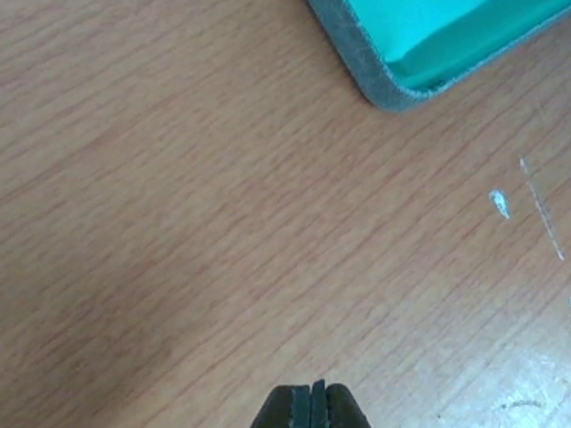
Check: pixel (433,397) nearer than 28 centimetres to camera? (Y/N)

Y.

depth from camera for pixel (534,74)
(in centimeters) Leave out the unit.

16.4

What's the depth to pixel (307,136) in centimeters? Leave out the unit.

14.0

